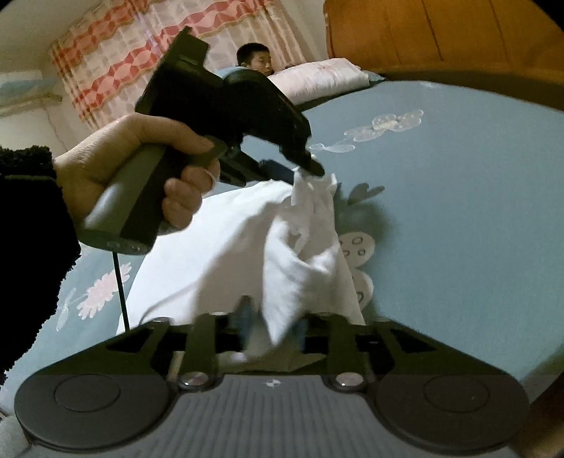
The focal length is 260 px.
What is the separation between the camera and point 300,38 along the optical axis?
6.432 ft

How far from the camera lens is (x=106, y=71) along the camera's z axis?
6.290 ft

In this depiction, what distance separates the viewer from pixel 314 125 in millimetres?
618

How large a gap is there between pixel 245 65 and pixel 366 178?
4.618 ft

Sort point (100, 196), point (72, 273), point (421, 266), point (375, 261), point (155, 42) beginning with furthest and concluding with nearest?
1. point (155, 42)
2. point (72, 273)
3. point (375, 261)
4. point (421, 266)
5. point (100, 196)

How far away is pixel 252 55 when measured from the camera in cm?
124.2

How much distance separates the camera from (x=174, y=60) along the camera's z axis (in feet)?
0.458

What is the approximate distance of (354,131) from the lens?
45.1 centimetres

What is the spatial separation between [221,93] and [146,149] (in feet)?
0.216

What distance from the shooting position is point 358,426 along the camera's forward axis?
0.134ft

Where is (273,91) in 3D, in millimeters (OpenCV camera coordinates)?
(0, -111, 170)

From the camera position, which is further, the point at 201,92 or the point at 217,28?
the point at 217,28

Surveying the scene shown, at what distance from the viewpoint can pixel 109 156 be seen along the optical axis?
0.443 feet

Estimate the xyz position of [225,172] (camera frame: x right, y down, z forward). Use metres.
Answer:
(-0.048, -0.069, 0.251)

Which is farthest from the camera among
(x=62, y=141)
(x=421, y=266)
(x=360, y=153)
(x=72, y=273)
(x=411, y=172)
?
(x=62, y=141)

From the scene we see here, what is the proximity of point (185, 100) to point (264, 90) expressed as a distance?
5.7cm

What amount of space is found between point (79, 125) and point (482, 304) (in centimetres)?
347.0

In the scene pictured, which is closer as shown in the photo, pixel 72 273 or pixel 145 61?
pixel 72 273

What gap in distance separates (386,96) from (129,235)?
0.755 metres

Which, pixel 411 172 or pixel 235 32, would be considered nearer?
pixel 411 172

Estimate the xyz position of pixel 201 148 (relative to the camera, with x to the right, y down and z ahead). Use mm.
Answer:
(-51, -65, 170)

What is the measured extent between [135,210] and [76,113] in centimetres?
332.3

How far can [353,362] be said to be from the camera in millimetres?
64
